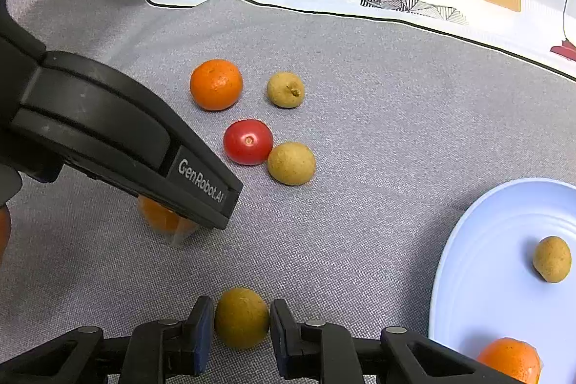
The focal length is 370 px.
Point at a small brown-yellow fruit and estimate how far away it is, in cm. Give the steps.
Position in the image: (241, 320)
Endpoints: (238, 348), (246, 288)
Size in pixels = √((246 − 238)² + (348 − 288)²) = 61 px
Actual size ≈ 2.4 cm
Distance from the camera = focal length × actual size / size in pixels = 370 × 2.4 / 61 = 14.6 cm
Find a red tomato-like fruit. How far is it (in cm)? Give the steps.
Position in the image: (247, 139)
Endpoints: (223, 142), (273, 142)
Size in pixels = 273 − 223 = 50 px
Actual size ≈ 3.0 cm
Distance from the camera = focal length × actual size / size in pixels = 370 × 3.0 / 50 = 22.2 cm
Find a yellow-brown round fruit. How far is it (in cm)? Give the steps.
Position in the image: (290, 161)
Endpoints: (267, 163), (316, 163)
Size in pixels = 316 − 267 = 49 px
Actual size ≈ 2.9 cm
Distance from the camera = focal length × actual size / size in pixels = 370 × 2.9 / 49 = 21.9 cm
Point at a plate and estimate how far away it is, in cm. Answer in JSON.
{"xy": [488, 291], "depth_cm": 16.7}
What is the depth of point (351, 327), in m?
0.173
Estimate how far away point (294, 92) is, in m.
0.245
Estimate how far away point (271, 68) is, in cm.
28.4
